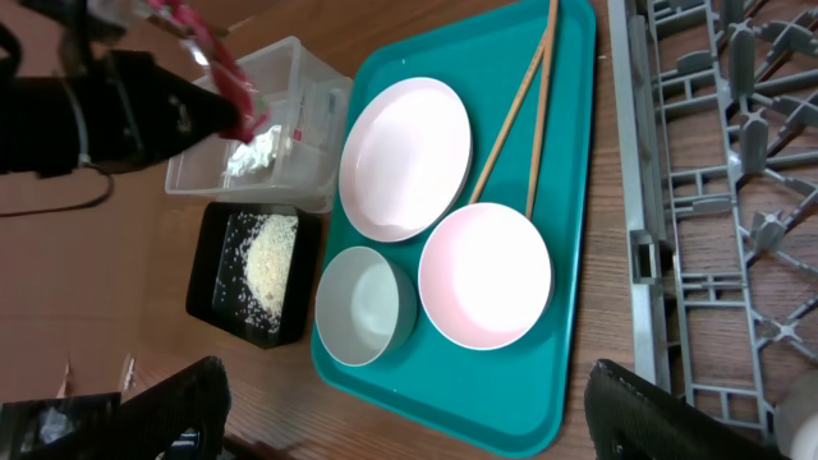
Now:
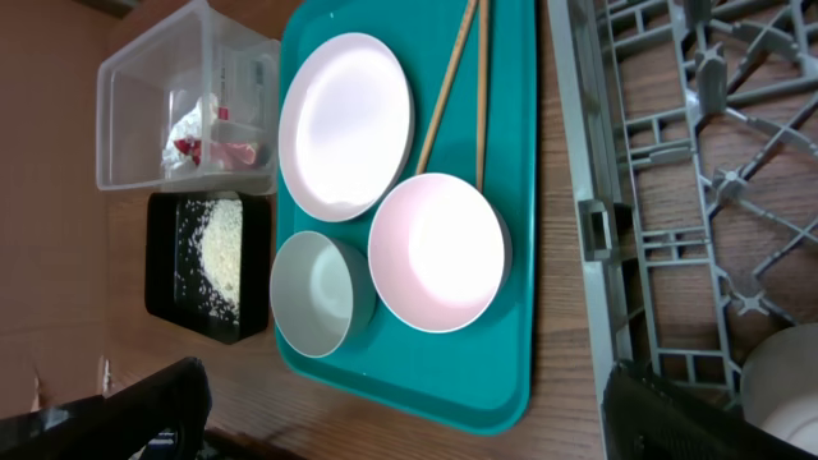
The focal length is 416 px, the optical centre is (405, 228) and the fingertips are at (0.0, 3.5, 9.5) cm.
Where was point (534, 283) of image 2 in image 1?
[574, 313]
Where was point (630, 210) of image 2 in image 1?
[672, 252]
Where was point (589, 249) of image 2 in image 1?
[635, 276]
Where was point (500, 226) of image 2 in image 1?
[547, 255]
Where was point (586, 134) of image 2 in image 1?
[640, 175]
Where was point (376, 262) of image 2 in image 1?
[425, 280]
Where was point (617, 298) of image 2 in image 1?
[659, 324]
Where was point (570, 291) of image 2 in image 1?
[608, 326]
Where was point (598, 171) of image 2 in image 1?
[648, 208]
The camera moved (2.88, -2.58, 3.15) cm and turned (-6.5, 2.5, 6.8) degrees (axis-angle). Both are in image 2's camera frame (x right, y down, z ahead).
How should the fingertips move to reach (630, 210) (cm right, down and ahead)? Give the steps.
Match in image 1: (672, 252)
Lens distortion: small
With the camera's turn undone = (672, 252) rotated by (6.5, -2.5, -6.8) degrees = (646, 175)
Shift in y = 175 − 210 = -35 px
Pixels from centre = 175 − 228 = -53 px
Depth = (focal length × move down − pixels from centre × move ahead) / shift = (416 × (-2.58) − (-53) × 3.15) / (-35) = (-1073.28 − (-166.95)) / (-35) = -906.33 / (-35) = 25.9 cm
Right of the camera = (x − centre x) × depth / focal length = (630 − 405) × 25.9 / 416 = 14.0 cm
Down from the camera = (y − centre y) × depth / focal length = (210 − 228) × 25.9 / 416 = -1.1 cm
From the fingertips = (right, down, depth) − fingertips = (14.0, -1.1, 25.9) − (0.0, 3.5, 9.5) = (14.0, -4.6, 16.4) cm
Would the fingertips close on that exact spot? no
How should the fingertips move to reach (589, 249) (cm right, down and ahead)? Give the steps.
Match in image 1: (635, 276)
Lens distortion: small
With the camera's turn undone = (635, 276) rotated by (6.5, -2.5, -6.8) degrees = (612, 202)
Shift in y = 202 − 249 = -47 px
Pixels from centre = 202 − 228 = -26 px
Depth = (focal length × move down − pixels from centre × move ahead) / shift = (416 × (-2.58) − (-26) × 3.15) / (-47) = (-1073.28 − (-81.9)) / (-47) = -991.38 / (-47) = 21.1 cm
Right of the camera = (x − centre x) × depth / focal length = (589 − 405) × 21.1 / 416 = 9.3 cm
Down from the camera = (y − centre y) × depth / focal length = (249 − 228) × 21.1 / 416 = 1.1 cm
From the fingertips = (right, down, depth) − fingertips = (9.3, 1.1, 21.1) − (0.0, 3.5, 9.5) = (9.3, -2.4, 11.6) cm
Would the fingertips close on that exact spot? no
